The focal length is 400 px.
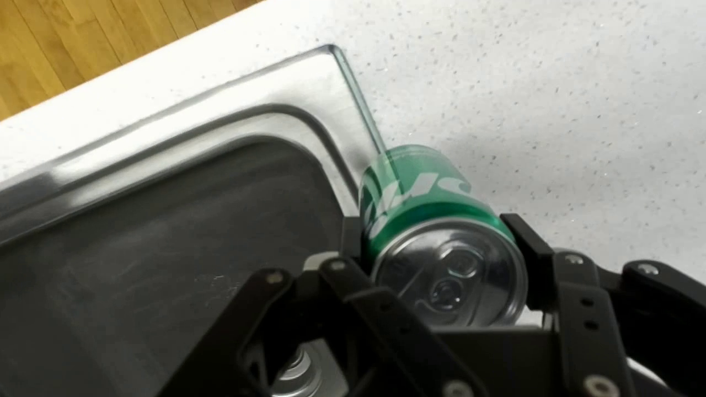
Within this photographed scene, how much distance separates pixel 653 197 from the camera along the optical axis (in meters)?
0.319

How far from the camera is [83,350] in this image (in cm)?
49.3

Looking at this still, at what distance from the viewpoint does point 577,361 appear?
0.074 metres

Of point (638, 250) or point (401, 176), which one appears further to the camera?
point (638, 250)

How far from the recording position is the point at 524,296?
0.461 feet

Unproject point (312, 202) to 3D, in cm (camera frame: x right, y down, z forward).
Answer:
(-4.9, 0.9, 44.4)

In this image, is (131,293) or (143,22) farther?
(143,22)

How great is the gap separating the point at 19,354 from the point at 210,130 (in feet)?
1.419

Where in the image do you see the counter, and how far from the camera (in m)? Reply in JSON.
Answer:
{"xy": [551, 110], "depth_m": 0.299}

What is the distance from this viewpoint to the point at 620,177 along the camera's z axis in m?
0.314

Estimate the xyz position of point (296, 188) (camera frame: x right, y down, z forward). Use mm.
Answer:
(-66, -6, 439)

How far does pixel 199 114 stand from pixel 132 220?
0.726 ft

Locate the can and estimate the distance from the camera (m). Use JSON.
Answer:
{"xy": [424, 178], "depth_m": 0.161}

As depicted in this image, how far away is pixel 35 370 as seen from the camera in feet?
1.640

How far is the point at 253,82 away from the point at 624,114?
0.899 feet

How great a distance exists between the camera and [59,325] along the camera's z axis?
1.576ft

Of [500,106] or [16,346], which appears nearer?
[500,106]

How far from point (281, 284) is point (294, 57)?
0.213 metres

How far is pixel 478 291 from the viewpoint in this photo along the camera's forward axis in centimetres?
14.3
